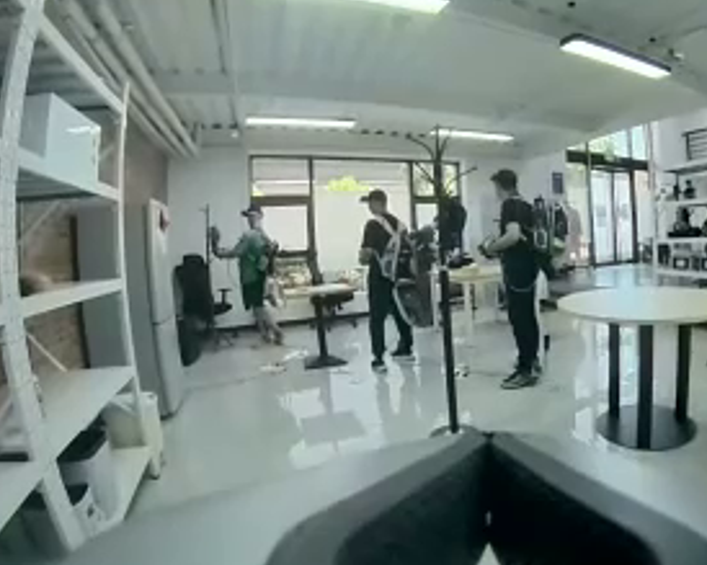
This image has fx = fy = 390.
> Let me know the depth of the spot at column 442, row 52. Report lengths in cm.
approximately 302.9 cm
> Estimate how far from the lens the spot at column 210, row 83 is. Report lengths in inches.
approximately 141.5 in
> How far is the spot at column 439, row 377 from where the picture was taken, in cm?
approximately 298.7 cm
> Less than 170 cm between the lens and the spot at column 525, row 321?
no
